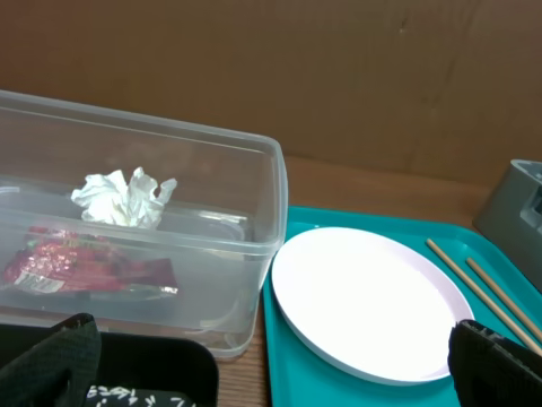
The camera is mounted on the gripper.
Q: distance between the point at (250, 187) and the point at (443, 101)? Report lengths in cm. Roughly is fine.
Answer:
38cm
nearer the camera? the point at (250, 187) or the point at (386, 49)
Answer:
The point at (250, 187)
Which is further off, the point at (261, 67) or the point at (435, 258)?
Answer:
The point at (261, 67)
